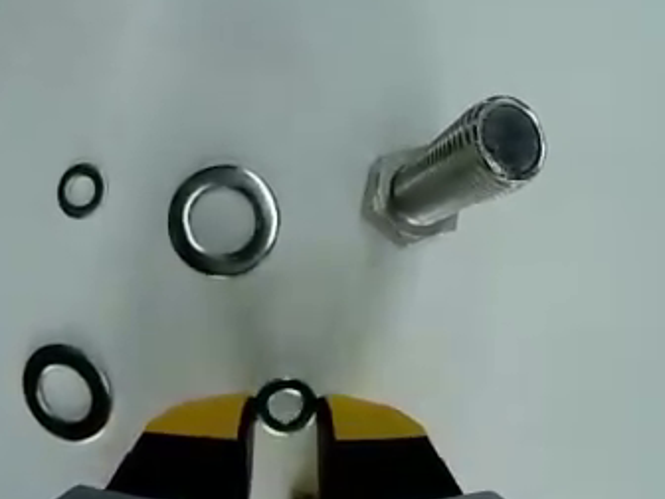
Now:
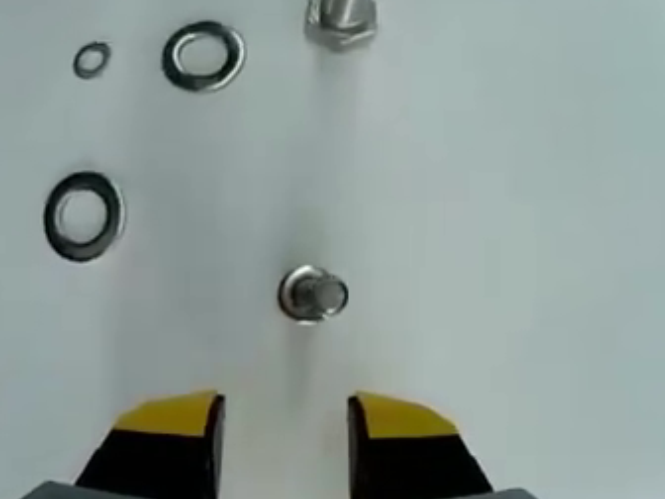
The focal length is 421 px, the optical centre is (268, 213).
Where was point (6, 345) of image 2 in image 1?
out of view
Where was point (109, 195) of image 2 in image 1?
[95, 380]
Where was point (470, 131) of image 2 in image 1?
[522, 355]
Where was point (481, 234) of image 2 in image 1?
[496, 465]
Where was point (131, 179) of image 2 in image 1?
[121, 368]
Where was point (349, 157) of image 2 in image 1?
[379, 385]
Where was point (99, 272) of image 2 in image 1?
[85, 453]
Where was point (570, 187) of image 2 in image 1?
[603, 406]
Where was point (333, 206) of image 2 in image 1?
hidden
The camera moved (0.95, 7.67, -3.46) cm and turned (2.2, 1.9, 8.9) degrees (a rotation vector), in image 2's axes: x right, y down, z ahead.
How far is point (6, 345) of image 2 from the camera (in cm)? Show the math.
Match in image 1: out of view, so can't triangulate
Depth ≈ 14.4 cm
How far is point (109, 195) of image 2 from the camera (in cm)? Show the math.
Match in image 1: (95, 380)
Lens distortion: too large to triangulate
Depth ≈ 15.5 cm
